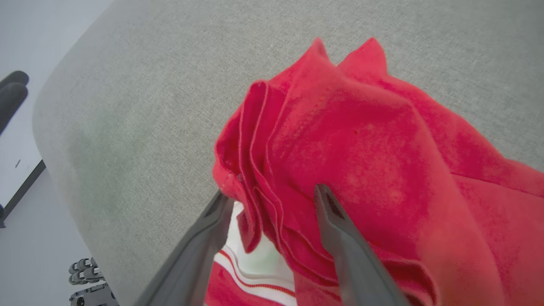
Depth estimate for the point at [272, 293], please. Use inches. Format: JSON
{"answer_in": 5.1}
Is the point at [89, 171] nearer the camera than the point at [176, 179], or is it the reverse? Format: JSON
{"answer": "point at [176, 179]"}
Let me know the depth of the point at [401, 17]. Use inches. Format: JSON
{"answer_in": 7.6}
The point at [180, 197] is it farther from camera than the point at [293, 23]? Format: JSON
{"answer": false}
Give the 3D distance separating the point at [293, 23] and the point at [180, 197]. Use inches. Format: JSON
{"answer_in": 8.0}
